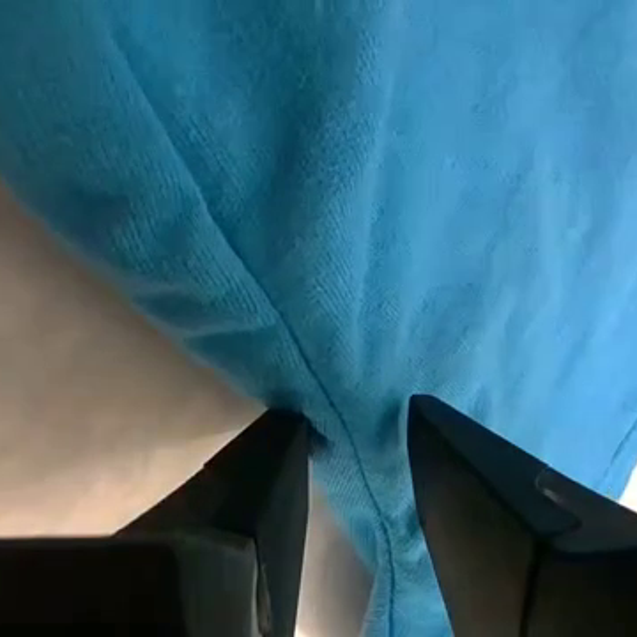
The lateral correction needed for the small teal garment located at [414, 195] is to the right.
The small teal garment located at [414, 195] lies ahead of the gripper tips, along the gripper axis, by 1.7cm.
